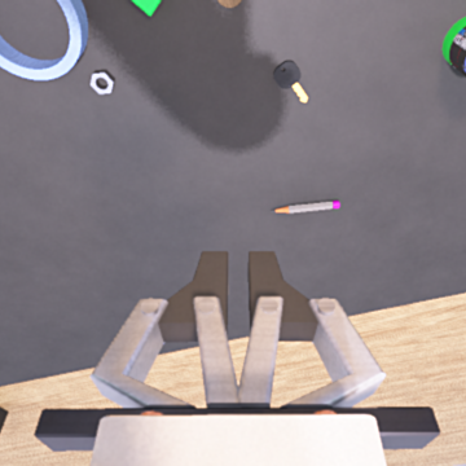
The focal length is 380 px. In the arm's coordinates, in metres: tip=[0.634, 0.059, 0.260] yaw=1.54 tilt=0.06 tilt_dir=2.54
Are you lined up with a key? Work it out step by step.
Key: at (289, 78)
Spot straight below the gripper: (227, 12)
Error right in the picture ≈ 0.060 m
Error up in the picture ≈ -0.057 m
Picture right, in the arm's axes = (cos(yaw), sin(yaw)) = (cos(1.54), sin(1.54)) = (0.031, 1.000)
Picture up, in the arm's axes = (-sin(yaw), cos(yaw)) = (-1.000, 0.031)
Move = error right × picture right + error up × picture up = 0.060 × (0.031, 1.000) + (-0.057) × (-1.000, 0.031) = (0.059, 0.058) m
Target = tip + move = (0.634, 0.059) + (0.059, 0.058) = (0.693, 0.117) m
Length of the move = √(0.059² + 0.058²) = 0.083 m
Lined up (within 0.02 m)? 0.083 ≥ 0.02, so no
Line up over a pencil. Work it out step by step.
Pencil: at (308, 207)
Spot straight below the gripper: (227, 12)
Error right in the picture ≈ 0.099 m
Error up in the picture ≈ -0.218 m
Picture right, in the arm's axes = (cos(yaw), sin(yaw)) = (cos(1.54), sin(1.54)) = (0.031, 1.000)
Picture up, in the arm's axes = (-sin(yaw), cos(yaw)) = (-1.000, 0.031)
Move = error right × picture right + error up × picture up = 0.099 × (0.031, 1.000) + (-0.218) × (-1.000, 0.031) = (0.221, 0.092) m
Target = tip + move = (0.634, 0.059) + (0.221, 0.092) = (0.855, 0.151) m
Length of the move = √(0.221² + 0.092²) = 0.239 m
Lined up already (within 0.02 m)? 0.239 ≥ 0.02, so no
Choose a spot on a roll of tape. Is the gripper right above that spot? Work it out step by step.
Roll of tape: at (14, 57)
Spot straight below the gripper: (227, 12)
Error right in the picture ≈ -0.193 m
Error up in the picture ≈ -0.033 m
Picture right, in the arm's axes = (cos(yaw), sin(yaw)) = (cos(1.54), sin(1.54)) = (0.031, 1.000)
Picture up, in the arm's axes = (-sin(yaw), cos(yaw)) = (-1.000, 0.031)
Move = error right × picture right + error up × picture up = -0.193 × (0.031, 1.000) + (-0.033) × (-1.000, 0.031) = (0.027, -0.194) m
Target = tip + move = (0.634, 0.059) + (0.027, -0.194) = (0.661, -0.135) m
Length of the move = √(0.027² + (-0.194)²) = 0.196 m
Lined up (within 0.02 m)? 0.196 ≥ 0.02, so no
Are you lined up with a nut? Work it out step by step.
Nut: at (99, 84)
Spot straight below the gripper: (227, 12)
Error right in the picture ≈ -0.127 m
Error up in the picture ≈ -0.062 m
Picture right, in the arm's axes = (cos(yaw), sin(yaw)) = (cos(1.54), sin(1.54)) = (0.031, 1.000)
Picture up, in the arm's axes = (-sin(yaw), cos(yaw)) = (-1.000, 0.031)
Move = error right × picture right + error up × picture up = -0.127 × (0.031, 1.000) + (-0.062) × (-1.000, 0.031) = (0.058, -0.129) m
Target = tip + move = (0.634, 0.059) + (0.058, -0.129) = (0.692, -0.070) m
Length of the move = √(0.058² + (-0.129)²) = 0.141 m
Lined up (within 0.02 m)? 0.141 ≥ 0.02, so no
